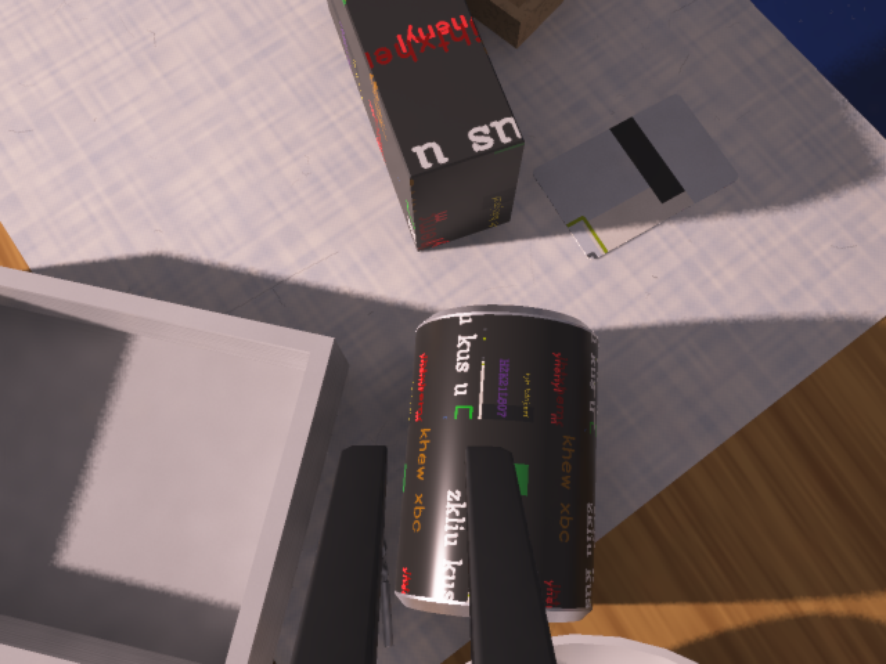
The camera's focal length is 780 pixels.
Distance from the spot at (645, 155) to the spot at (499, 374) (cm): 16
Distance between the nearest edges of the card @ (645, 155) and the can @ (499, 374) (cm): 5
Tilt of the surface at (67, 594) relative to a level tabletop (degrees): 0
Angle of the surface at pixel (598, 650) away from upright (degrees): 27
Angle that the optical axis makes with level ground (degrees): 75
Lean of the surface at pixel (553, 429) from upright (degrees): 64
